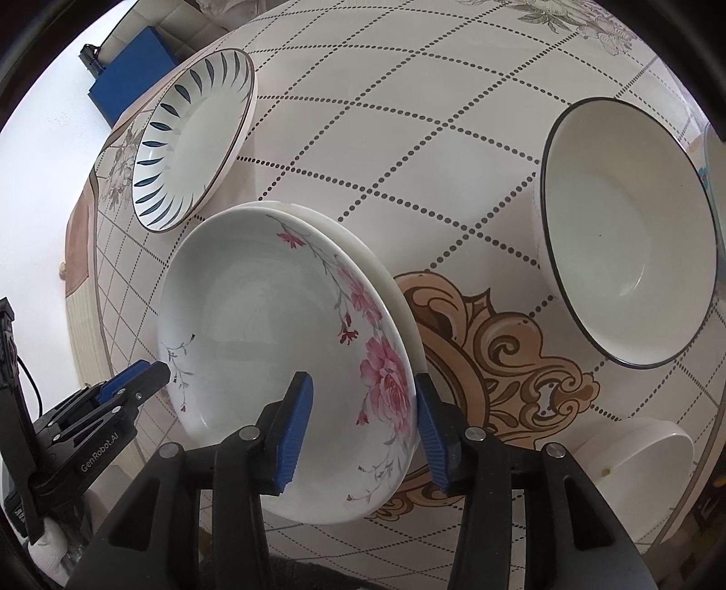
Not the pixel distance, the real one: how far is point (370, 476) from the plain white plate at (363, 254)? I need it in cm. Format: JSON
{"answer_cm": 11.6}
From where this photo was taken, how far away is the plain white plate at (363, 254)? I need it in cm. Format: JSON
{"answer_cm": 12.1}
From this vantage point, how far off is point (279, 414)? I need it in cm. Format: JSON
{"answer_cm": 8.4}
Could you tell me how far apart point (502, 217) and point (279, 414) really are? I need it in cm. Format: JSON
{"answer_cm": 14.3}
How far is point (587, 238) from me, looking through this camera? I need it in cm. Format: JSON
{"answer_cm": 11.8}
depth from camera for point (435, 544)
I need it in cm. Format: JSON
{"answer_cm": 17.3}
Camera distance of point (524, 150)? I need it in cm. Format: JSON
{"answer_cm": 12.2}
